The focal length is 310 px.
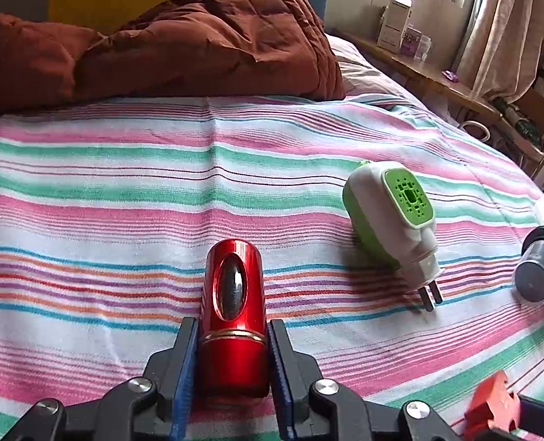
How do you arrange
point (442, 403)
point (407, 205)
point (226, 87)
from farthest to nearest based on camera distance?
1. point (226, 87)
2. point (407, 205)
3. point (442, 403)

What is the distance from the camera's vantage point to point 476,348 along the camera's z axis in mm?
148

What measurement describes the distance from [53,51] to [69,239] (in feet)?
0.652

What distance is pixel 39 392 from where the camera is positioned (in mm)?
76

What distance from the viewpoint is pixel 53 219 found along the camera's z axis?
135 mm

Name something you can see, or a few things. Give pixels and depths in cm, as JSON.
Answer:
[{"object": "shiny red cylinder", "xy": [234, 312], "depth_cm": 10.6}, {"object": "brown quilt", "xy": [159, 46], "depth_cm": 23.3}]

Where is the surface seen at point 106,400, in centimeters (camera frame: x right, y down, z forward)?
(-4.2, 4.7, 6.2)

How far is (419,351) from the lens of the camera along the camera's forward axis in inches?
5.43

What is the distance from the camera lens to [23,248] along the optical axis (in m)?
0.116

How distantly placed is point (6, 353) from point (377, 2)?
1.449 meters

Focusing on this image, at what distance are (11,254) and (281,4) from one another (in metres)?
0.419

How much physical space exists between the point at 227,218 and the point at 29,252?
10.8 centimetres

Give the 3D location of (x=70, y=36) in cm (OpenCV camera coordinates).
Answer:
(-18.2, -18.3, 20.9)

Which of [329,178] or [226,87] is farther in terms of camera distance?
[226,87]

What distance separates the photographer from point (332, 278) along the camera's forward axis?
0.518 feet

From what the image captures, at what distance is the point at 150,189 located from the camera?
171mm

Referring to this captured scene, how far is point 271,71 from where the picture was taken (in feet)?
0.969
